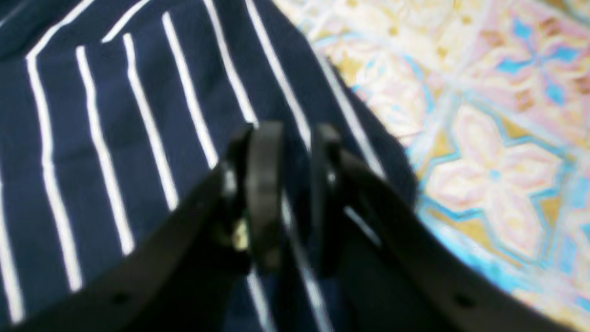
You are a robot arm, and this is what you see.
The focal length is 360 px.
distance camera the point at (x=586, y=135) Around 22.3 cm.
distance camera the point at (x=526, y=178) Around 20.9 cm.
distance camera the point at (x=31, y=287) Around 16.3 cm.
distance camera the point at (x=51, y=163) Around 18.3 cm.
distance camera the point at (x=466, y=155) Around 21.0 cm.
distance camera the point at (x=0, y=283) Around 16.3 cm.
